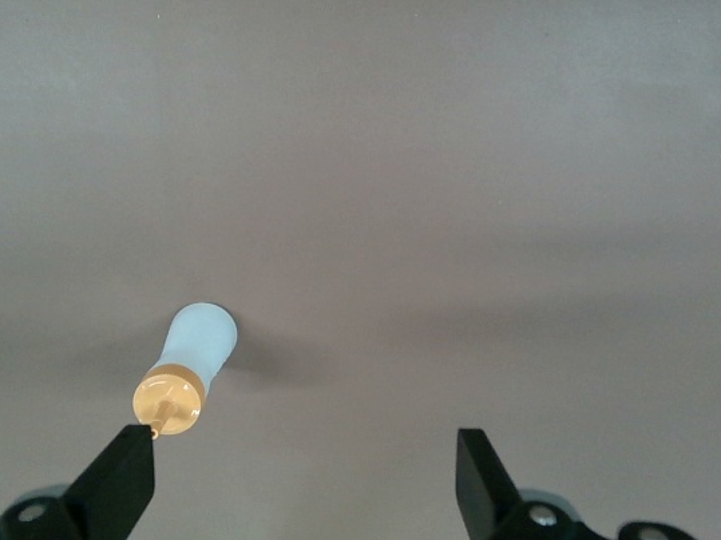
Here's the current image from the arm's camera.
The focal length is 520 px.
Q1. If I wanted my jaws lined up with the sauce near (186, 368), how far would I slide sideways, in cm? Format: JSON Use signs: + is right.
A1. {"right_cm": -11.4}

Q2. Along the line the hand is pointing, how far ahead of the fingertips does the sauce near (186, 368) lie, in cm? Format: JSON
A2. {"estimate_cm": 25.2}

